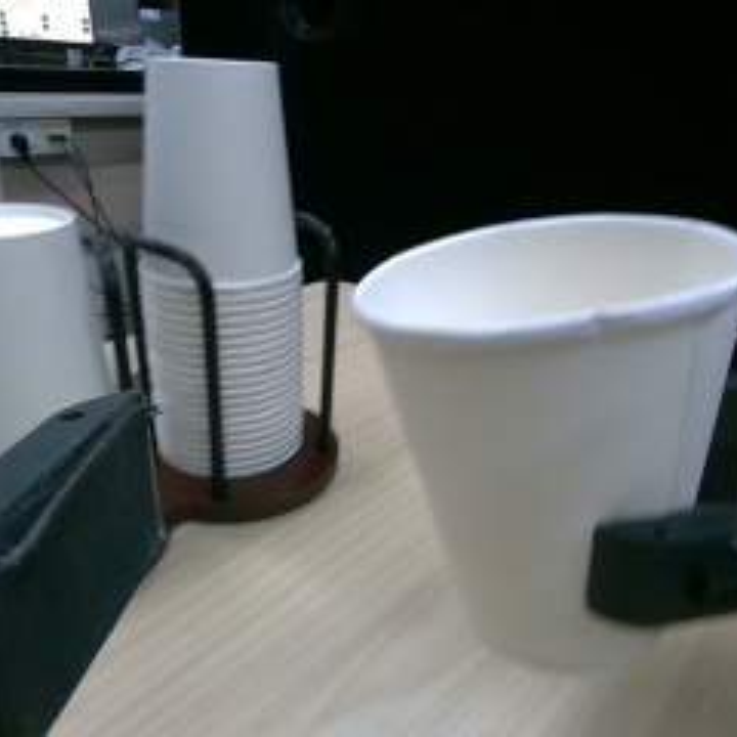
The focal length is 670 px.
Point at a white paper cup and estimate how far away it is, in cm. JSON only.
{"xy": [551, 323], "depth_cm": 11.4}
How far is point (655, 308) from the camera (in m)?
0.113
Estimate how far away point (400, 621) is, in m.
0.263
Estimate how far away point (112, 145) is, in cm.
154.5
